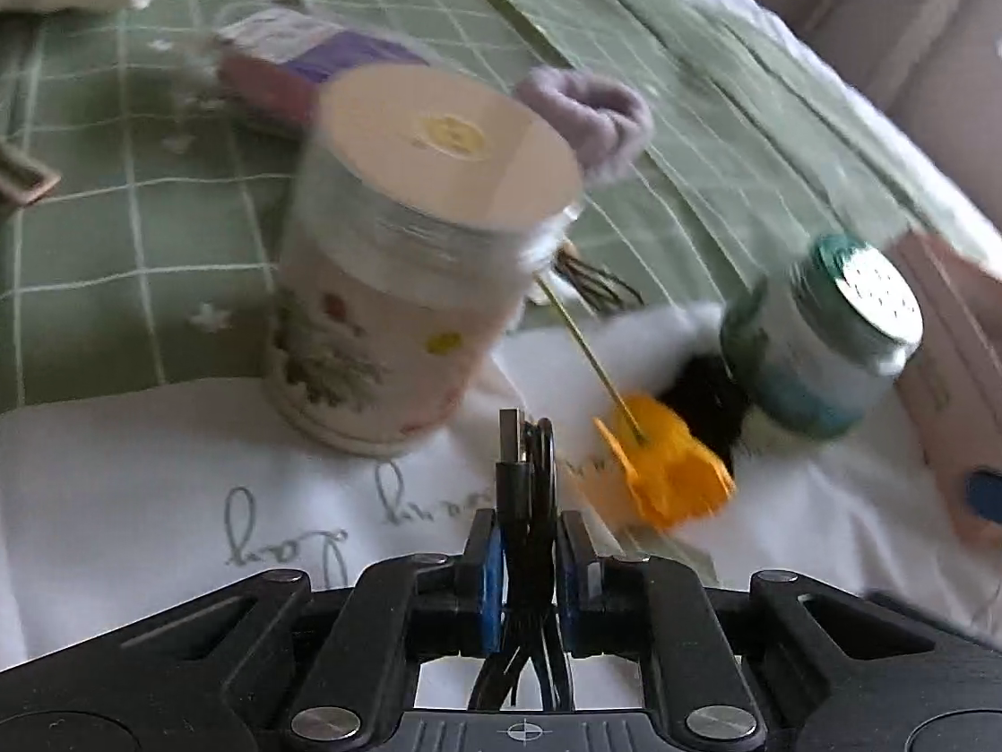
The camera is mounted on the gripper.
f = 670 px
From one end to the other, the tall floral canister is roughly 4.7 inches.
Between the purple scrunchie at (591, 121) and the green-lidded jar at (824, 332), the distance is 6.0 inches.
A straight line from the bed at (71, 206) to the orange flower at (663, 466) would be 9.6 inches long.
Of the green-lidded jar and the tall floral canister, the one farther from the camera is the green-lidded jar.
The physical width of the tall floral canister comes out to 2.6 inches.
